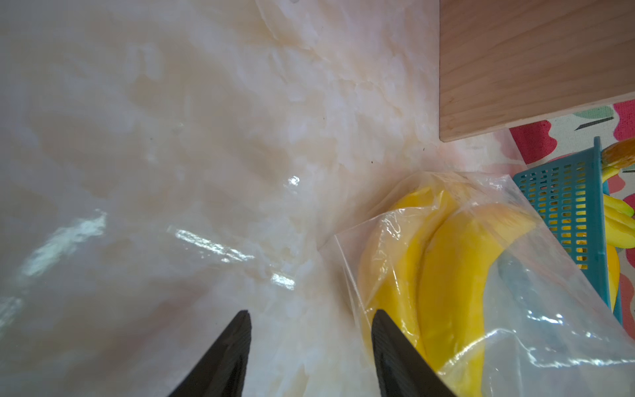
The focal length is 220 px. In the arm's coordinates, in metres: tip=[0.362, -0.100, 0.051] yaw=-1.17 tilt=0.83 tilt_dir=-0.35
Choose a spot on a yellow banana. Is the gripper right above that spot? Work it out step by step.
Yellow banana: pixel (477, 233)
Spot straight below the gripper: (271, 294)
Offset right in the image ≈ 0.113 m
Offset up in the image ≈ 0.030 m
Image right, in the arm's axes = (cos(yaw), sin(yaw)) = (cos(-1.17), sin(-1.17)) = (0.390, -0.921)
Image up, in the arm's axes = (-sin(yaw), cos(yaw)) = (0.921, 0.390)
Move = offset right × image right + offset up × image up = 0.113 × (0.390, -0.921) + 0.030 × (0.921, 0.390) = (0.072, -0.092) m
New position = tip + move = (0.362, -0.100) + (0.072, -0.092) = (0.434, -0.192) m
Distance to move = √(0.072² + (-0.092)²) = 0.117 m
Lined up (within 0.02 m)? 0.117 ≥ 0.02, so no
